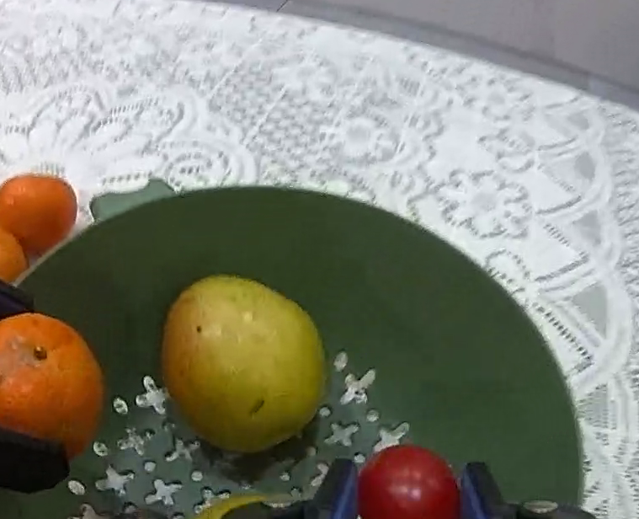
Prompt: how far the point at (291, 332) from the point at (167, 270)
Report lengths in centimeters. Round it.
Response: 6 centimetres.

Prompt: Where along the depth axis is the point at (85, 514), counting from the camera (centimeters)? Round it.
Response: 23 centimetres.

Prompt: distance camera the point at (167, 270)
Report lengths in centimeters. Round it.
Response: 25 centimetres.

